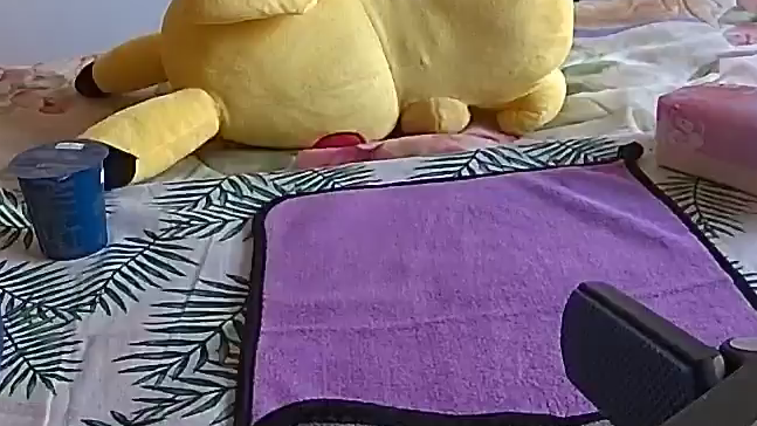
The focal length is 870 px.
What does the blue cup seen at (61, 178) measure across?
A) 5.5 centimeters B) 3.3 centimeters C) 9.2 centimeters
A
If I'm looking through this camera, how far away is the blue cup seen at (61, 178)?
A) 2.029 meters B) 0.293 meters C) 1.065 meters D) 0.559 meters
D
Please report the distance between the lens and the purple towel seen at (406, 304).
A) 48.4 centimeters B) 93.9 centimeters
A
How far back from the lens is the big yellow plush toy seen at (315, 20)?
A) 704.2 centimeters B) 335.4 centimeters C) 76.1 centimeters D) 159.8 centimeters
C
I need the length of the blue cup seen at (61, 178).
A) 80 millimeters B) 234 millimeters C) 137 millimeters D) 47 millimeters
A
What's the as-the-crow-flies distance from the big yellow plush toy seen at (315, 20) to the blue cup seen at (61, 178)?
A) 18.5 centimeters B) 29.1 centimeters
B
